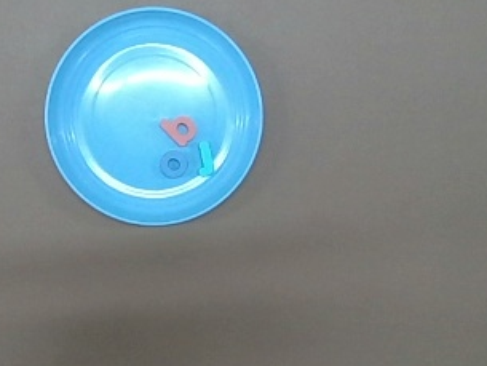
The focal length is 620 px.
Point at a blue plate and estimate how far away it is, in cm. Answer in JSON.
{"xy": [155, 103], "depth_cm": 57.9}
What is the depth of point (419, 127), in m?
0.59
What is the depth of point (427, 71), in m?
0.58
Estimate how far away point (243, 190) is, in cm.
59.2
